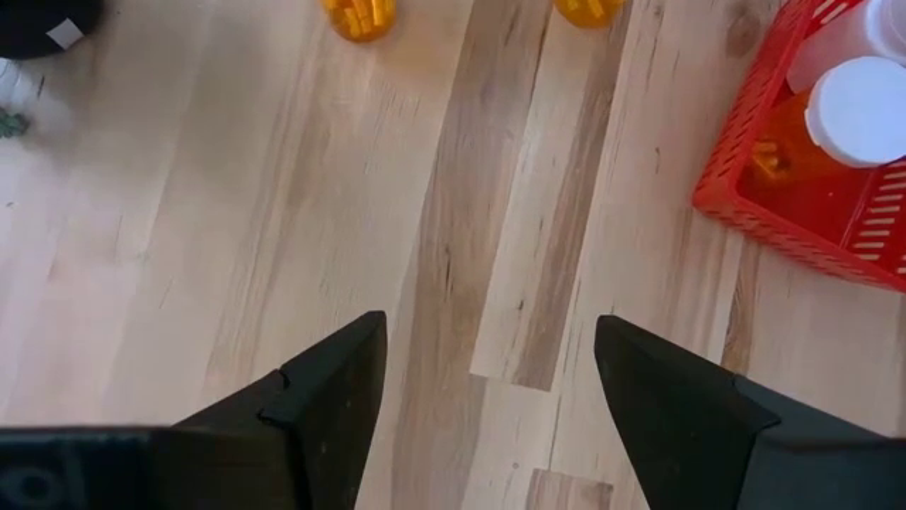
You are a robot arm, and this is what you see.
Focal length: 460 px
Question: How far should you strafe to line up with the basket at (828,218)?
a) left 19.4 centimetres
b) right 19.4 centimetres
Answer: b)

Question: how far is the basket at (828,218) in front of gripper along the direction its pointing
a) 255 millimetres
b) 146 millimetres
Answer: b)

